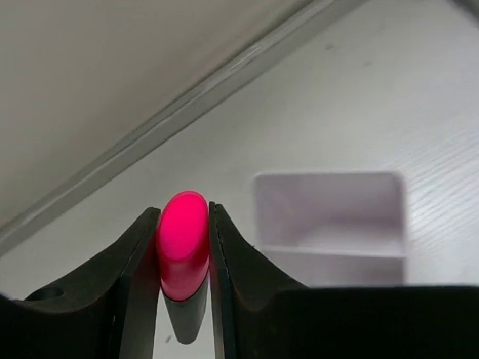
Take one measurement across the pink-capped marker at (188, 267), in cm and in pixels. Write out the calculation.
True size ≈ 1.1 cm
Opposite edges: (159, 267), (207, 267)
Size in pixels = 207 - 159 = 48 px
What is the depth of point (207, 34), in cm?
44.5
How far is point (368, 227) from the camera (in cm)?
25.7
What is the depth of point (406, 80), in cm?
38.5
